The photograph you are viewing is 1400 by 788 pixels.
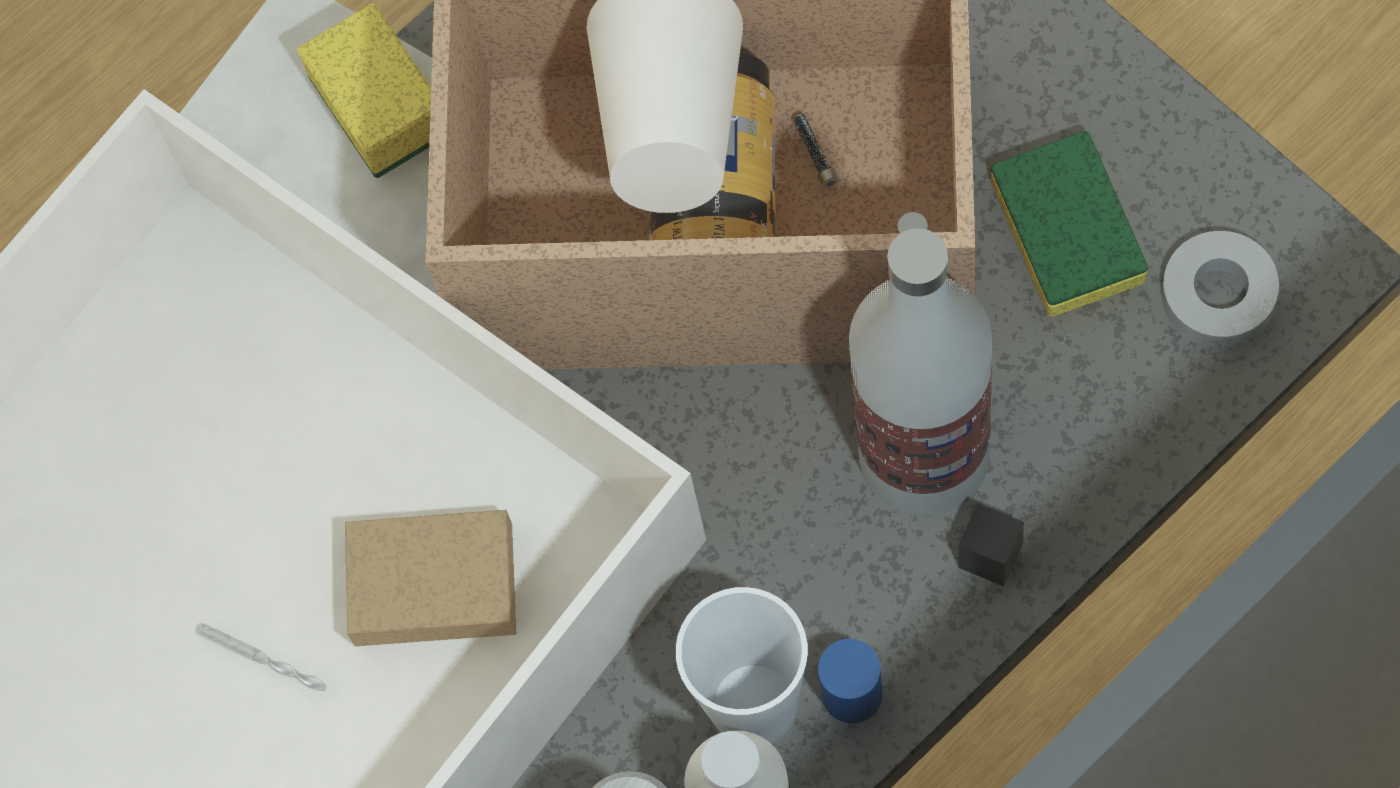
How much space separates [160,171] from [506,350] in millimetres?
276

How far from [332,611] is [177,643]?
0.302 ft

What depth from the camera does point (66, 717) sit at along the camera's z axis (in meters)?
1.93

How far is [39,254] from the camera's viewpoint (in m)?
1.93

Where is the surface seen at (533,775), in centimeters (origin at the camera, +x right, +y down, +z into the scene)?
(-9.5, 21.7, 189.8)

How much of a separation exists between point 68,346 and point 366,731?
30.7 centimetres

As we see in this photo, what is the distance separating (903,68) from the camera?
203.1 centimetres

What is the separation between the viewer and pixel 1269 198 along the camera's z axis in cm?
198.7

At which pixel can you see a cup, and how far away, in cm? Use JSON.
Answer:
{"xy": [744, 661], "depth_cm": 190.0}

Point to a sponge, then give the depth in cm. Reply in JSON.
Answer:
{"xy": [371, 89], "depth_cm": 201.0}

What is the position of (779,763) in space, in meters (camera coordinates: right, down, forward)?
(0.042, 0.197, 1.775)

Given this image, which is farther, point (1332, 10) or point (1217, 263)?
point (1332, 10)

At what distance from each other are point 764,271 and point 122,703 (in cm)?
45.2

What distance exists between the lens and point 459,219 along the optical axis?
6.222 ft

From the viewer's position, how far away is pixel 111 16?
3.09m

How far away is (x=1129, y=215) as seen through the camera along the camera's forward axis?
199.0 cm

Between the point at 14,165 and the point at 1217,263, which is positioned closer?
the point at 1217,263

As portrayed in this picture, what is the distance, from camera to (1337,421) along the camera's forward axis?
2.87 m
